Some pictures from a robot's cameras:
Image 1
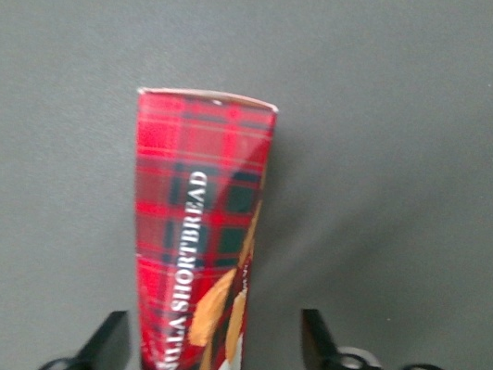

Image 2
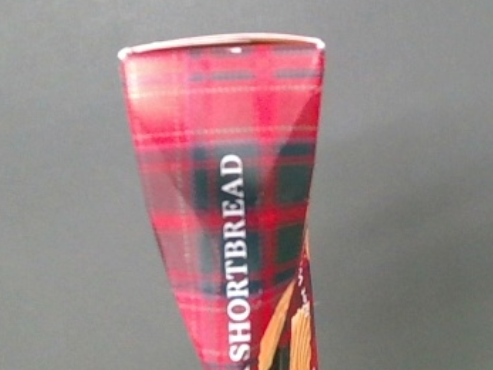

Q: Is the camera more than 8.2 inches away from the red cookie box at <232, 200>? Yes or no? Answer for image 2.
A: No.
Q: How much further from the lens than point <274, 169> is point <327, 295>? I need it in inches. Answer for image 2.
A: The depth gap between point <274, 169> and the farther point <327, 295> is 18.1 inches.
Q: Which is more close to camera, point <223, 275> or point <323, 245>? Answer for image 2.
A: From the camera's viewpoint, the closer of point <223, 275> and point <323, 245> is point <223, 275>.
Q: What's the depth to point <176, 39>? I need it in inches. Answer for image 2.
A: Seen from the camera, point <176, 39> lies at a depth of 20.7 inches.
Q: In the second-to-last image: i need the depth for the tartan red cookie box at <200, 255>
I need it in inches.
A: The tartan red cookie box at <200, 255> lies at roughly 4.0 inches from the camera.
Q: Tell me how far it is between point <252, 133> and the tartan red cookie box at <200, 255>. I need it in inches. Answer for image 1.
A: The distance from point <252, 133> to the tartan red cookie box at <200, 255> is 1.5 inches.
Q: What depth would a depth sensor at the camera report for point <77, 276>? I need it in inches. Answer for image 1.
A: Along the camera's viewing axis, point <77, 276> is 8.4 inches out.
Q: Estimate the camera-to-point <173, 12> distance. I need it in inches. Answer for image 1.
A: The camera sees point <173, 12> at a depth of 7.9 inches.
